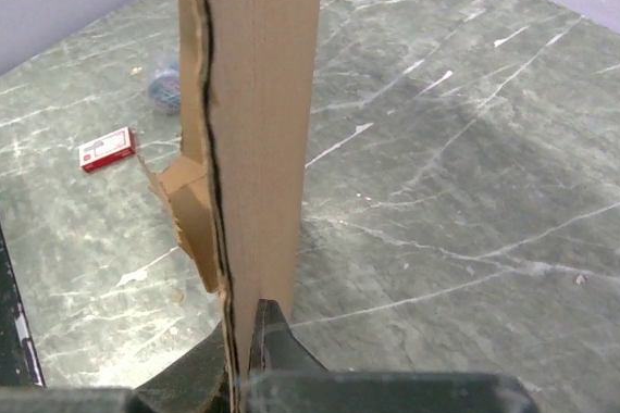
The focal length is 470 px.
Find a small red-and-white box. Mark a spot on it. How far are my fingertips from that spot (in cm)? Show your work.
Where the fingertips would meet: at (257, 310), depth ~ 14.9 cm
Small red-and-white box: at (109, 149), depth ~ 58.5 cm
Ahead = object depth - fingertip depth = 58.5 - 14.9 = 43.6 cm
Right of the fingertips ~ -20.2 cm
Down from the fingertips ~ -14.5 cm
Total distance = sqrt(ahead**2 + right**2 + down**2) = sqrt(43.6**2 + (-20.2)**2 + (-14.5)**2) = 50.2 cm
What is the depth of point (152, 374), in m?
0.43
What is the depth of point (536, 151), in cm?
45.9
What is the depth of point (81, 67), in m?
0.71
